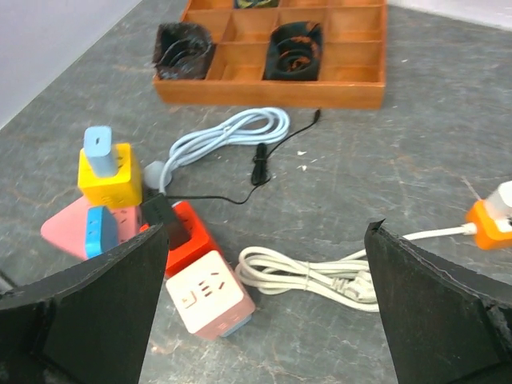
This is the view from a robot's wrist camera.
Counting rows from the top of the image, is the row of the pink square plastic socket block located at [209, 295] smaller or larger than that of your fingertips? larger
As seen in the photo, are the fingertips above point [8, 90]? no
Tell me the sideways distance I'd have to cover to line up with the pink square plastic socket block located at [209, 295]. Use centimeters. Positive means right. -5.5
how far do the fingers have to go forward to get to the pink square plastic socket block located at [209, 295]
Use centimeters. 4.8
